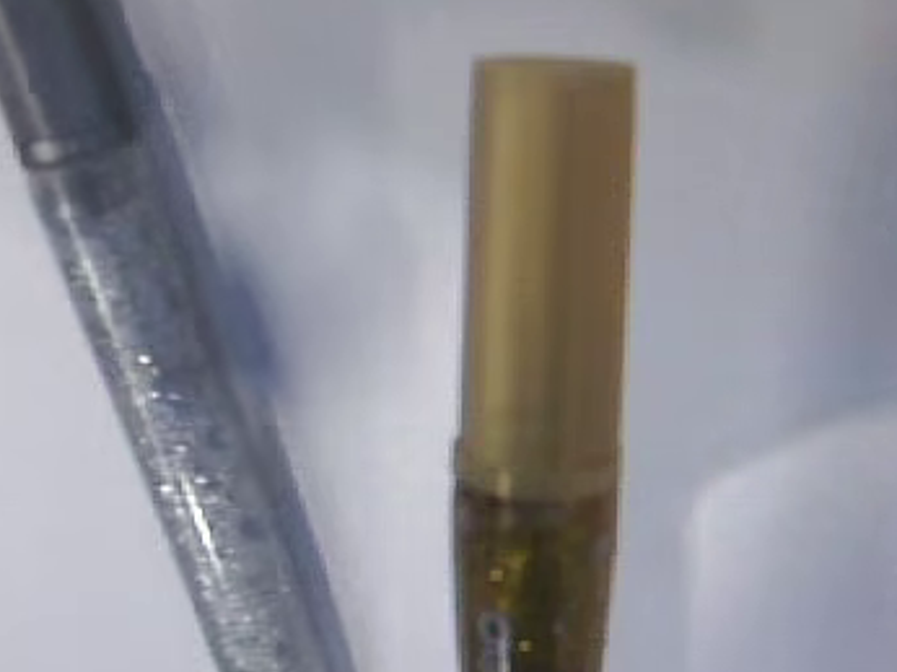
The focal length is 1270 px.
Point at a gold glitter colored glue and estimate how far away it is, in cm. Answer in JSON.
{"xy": [553, 154], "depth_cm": 9.2}
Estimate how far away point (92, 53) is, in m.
0.14
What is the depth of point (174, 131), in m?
0.15
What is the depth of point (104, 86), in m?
0.14
